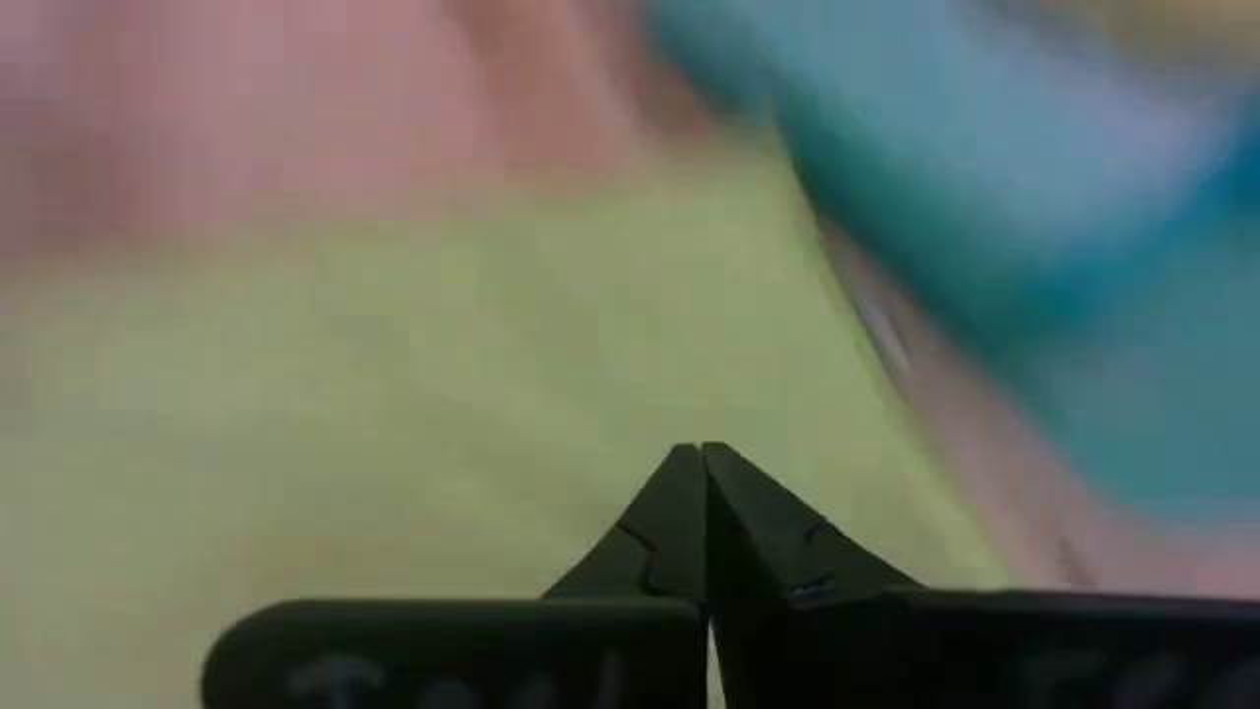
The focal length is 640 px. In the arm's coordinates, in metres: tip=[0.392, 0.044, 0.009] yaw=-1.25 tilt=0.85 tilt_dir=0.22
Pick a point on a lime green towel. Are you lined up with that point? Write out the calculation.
Lime green towel: at (375, 410)
Where the gripper would land if lowered straight down: (663, 518)
Error right in the picture ≈ -0.065 m
Error up in the picture ≈ 0.023 m
Picture right, in the arm's axes = (cos(yaw), sin(yaw)) = (cos(-1.25), sin(-1.25)) = (0.315, -0.949)
Picture up, in the arm's axes = (-sin(yaw), cos(yaw)) = (0.949, 0.315)
Move = error right · picture right + error up · picture up = -0.065 · (0.315, -0.949) + 0.023 · (0.949, 0.315) = (0.001, 0.069) m
New position = tip + move = (0.392, 0.044) + (0.001, 0.069) = (0.393, 0.113) m
Distance to move = √(0.001² + 0.069²) = 0.069 m
Lined up (within 0.02 m)? 0.069 ≥ 0.02, so no
